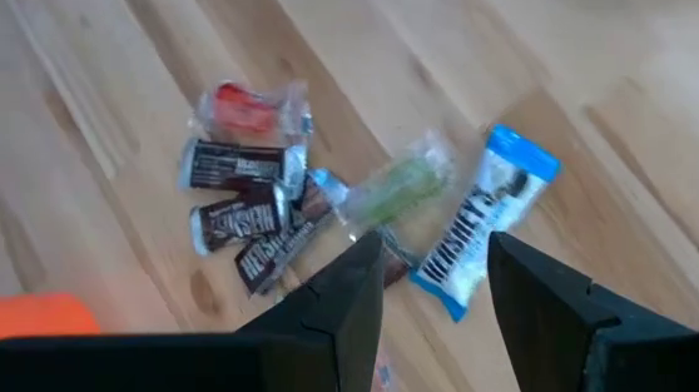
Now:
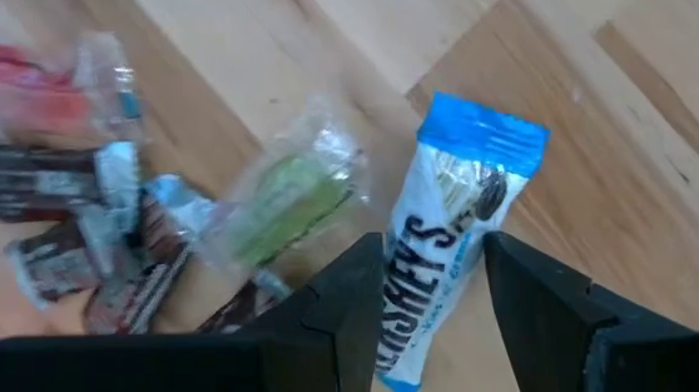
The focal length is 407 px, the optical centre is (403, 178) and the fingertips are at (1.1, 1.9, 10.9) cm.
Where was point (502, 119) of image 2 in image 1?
[533, 146]
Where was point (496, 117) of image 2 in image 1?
[529, 144]
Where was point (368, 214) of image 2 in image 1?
[451, 195]
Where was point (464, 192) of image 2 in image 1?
[504, 175]
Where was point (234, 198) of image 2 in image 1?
[365, 185]
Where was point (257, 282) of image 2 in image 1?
[378, 232]
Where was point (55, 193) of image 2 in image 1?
[246, 173]
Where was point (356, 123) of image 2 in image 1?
[449, 145]
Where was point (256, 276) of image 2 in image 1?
[378, 228]
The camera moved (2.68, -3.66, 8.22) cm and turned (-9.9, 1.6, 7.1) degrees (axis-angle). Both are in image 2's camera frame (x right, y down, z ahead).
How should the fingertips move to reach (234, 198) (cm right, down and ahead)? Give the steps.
Same point in image 1: (365, 185)
Lens distortion: small
Without the rotation = (365, 185) rotated by (9.9, -1.6, -7.1) degrees = (350, 120)
Parallax in x = 350 − 234 = 116 px
Pixels from centre = 350 − 403 = -53 px
Depth = (focal length × move right − pixels from centre × move ahead) ÷ parallax = (407 × 2.68 − (-53) × 8.22) ÷ 116 = (1090.76 − (-435.66)) ÷ 116 = 1526.42 ÷ 116 = 13.2 cm
Right of the camera = (x − centre x) × depth ÷ focal length = (234 − 403) × 13.2 ÷ 407 = -5.5 cm
Down from the camera = (y − centre y) × depth ÷ focal length = (198 − 178) × 13.2 ÷ 407 = 0.6 cm
From the fingertips = (right, down, depth) − fingertips = (-5.5, 0.6, 13.2) − (1.1, 1.9, 10.9) = (-6.6, -1.3, 2.3) cm
If I closed now, would that point be between the fingertips? no
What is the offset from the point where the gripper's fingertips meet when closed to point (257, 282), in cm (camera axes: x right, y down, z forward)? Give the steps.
Same point in image 1: (378, 232)
Lens distortion: small
Without the rotation = (378, 232) rotated by (9.9, -1.6, -7.1) degrees = (369, 165)
Parallax in y = 165 − 282 = -117 px
Pixels from centre = 165 − 178 = -13 px
Depth = (focal length × move down − pixels from centre × move ahead) ÷ parallax = (407 × (-3.66) − (-13) × 8.22) ÷ (-117) = (-1489.62 − (-106.86)) ÷ (-117) = -1382.76 ÷ (-117) = 11.8 cm
Right of the camera = (x − centre x) × depth ÷ focal length = (257 − 403) × 11.8 ÷ 407 = -4.2 cm
Down from the camera = (y − centre y) × depth ÷ focal length = (282 − 178) × 11.8 ÷ 407 = 3.0 cm
From the fingertips = (right, down, depth) − fingertips = (-4.2, 3.0, 11.8) − (1.1, 1.9, 10.9) = (-5.3, 1.1, 0.9) cm
If I closed now, would that point be between the fingertips? no
